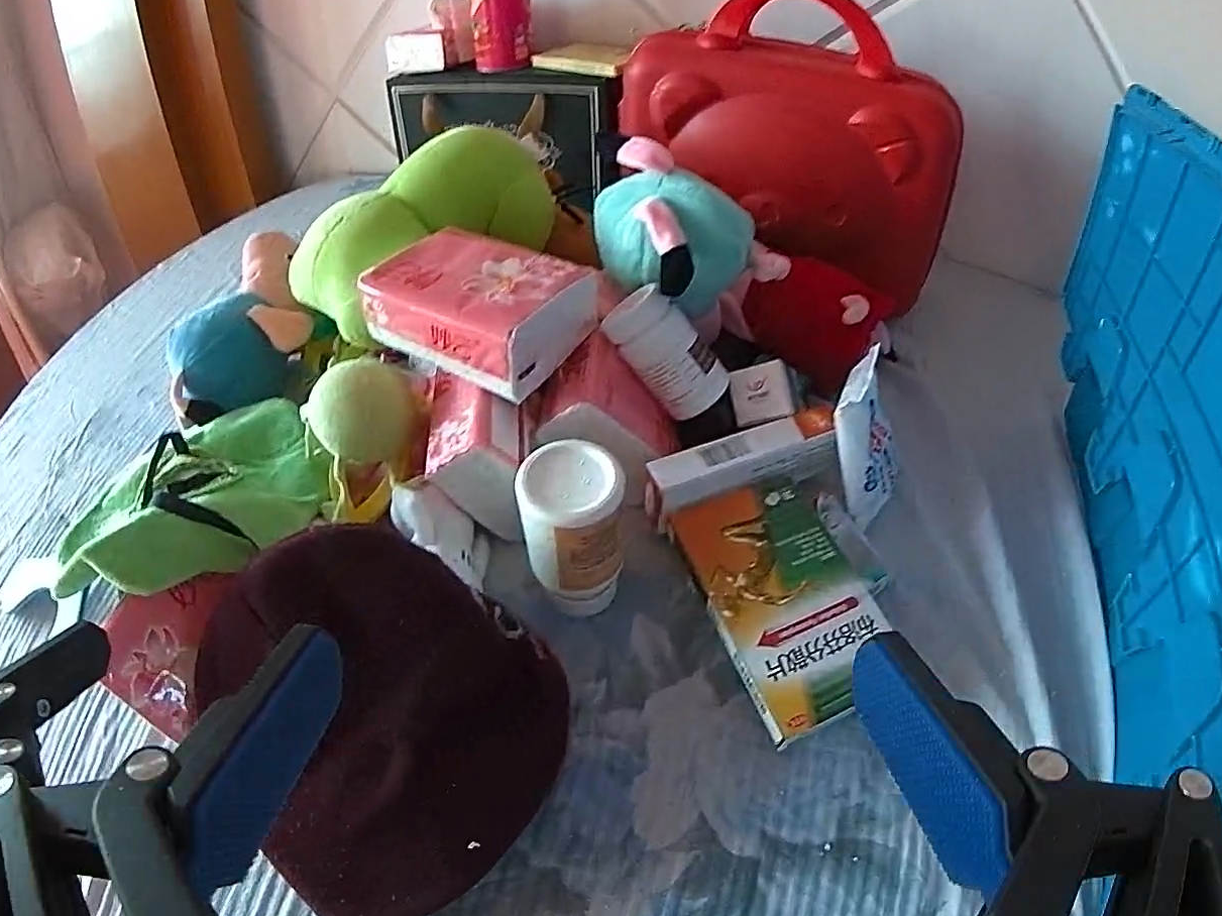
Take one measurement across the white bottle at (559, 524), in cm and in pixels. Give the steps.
Real size ~ 5.0 cm
Edges: (518, 523), (624, 528)
Apparent size = sqrt((624 - 518)**2 + (528 - 523)**2) = 106 px
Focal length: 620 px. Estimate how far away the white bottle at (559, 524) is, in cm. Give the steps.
Distance = focal length * real size / apparent size = 620 * 5.0 / 106 = 29.2 cm
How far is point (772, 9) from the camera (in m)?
0.52
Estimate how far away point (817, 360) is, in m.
0.42
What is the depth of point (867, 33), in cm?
36.4
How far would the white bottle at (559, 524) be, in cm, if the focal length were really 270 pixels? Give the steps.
Distance = focal length * real size / apparent size = 270 * 5.0 / 106 = 12.7 cm
